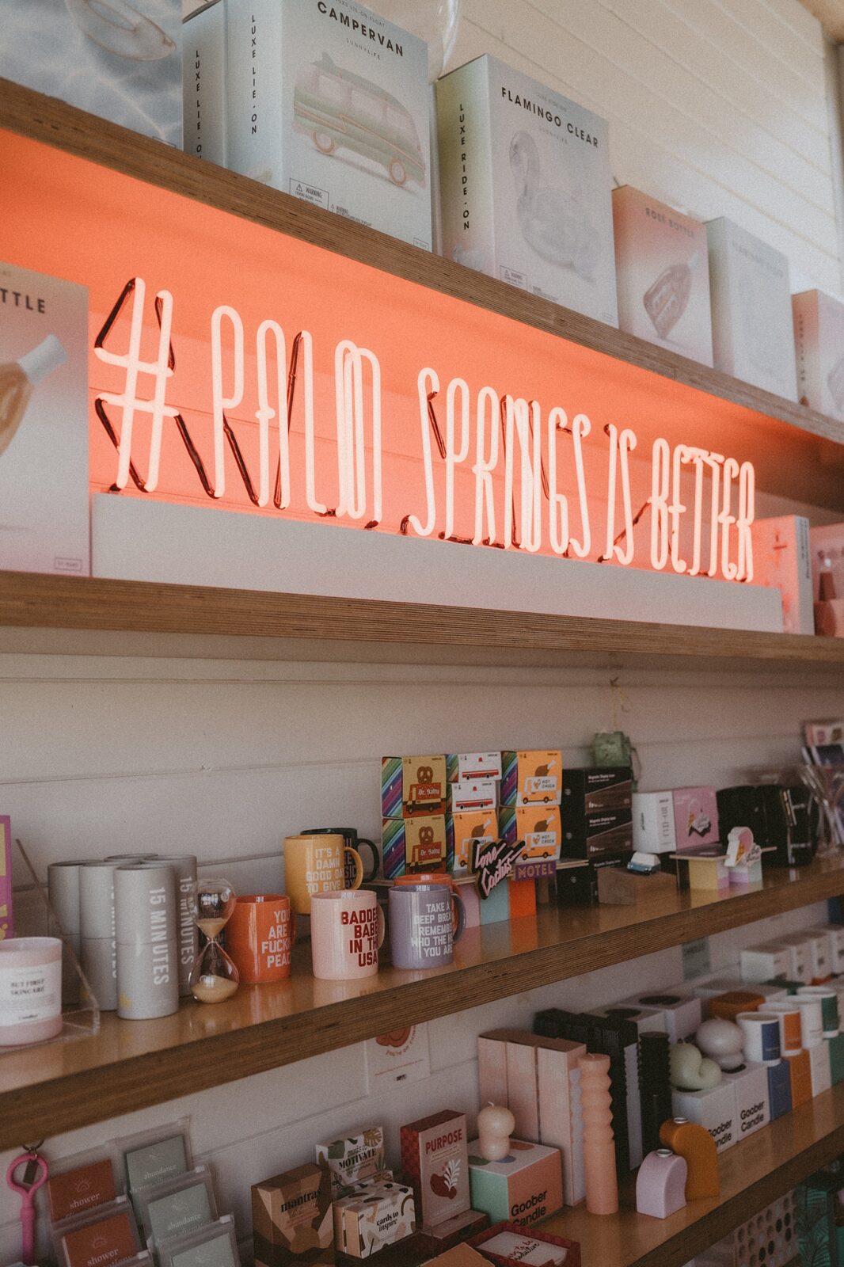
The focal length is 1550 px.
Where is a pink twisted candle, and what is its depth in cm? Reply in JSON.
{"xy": [598, 1135], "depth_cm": 201.5}
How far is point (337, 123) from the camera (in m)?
1.700
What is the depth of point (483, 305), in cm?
179.5
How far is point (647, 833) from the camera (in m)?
2.276
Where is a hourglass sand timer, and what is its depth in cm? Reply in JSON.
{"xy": [212, 954], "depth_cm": 162.5}
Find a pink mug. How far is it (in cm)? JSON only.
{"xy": [345, 934], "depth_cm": 168.5}
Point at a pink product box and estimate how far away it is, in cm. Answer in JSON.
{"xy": [662, 274], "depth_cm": 217.3}
